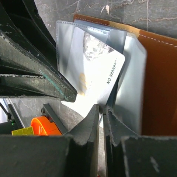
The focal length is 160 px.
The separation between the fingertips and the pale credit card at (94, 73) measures 32 millimetres.
